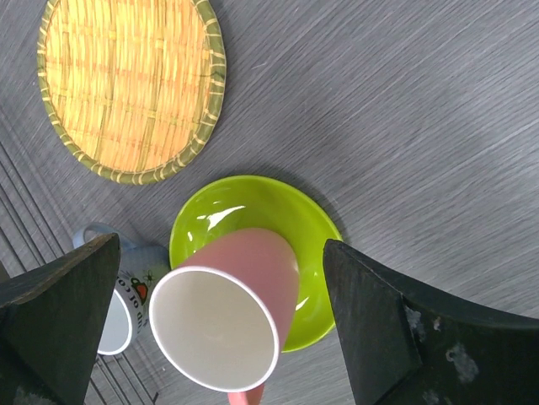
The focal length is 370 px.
Find a pink mug. Give the pixel, then the depth in centimetres.

(220,320), 23.6 cm

Give the pixel coordinates of the lime-green plate.

(237,207)

